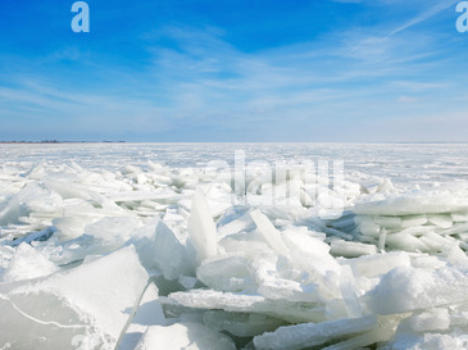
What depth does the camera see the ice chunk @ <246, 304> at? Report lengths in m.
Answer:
It's 1.962 metres away.
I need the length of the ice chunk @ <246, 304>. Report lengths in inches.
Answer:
About 26.8 inches, I think.
